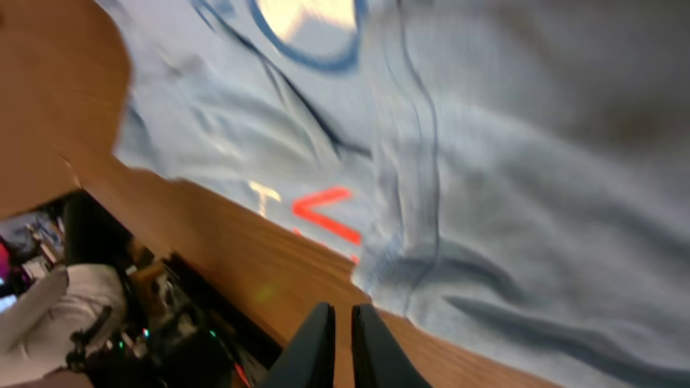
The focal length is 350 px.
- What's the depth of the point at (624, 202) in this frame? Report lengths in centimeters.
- 10.6 cm
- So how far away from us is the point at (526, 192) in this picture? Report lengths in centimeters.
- 12.6 cm
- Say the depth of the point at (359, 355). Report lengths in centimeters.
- 7.8 cm
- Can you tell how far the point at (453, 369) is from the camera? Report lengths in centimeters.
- 20.9 cm
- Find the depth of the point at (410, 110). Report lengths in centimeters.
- 13.9 cm
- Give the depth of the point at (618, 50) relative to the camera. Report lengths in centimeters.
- 9.1 cm
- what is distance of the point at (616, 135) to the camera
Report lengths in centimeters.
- 9.9 cm
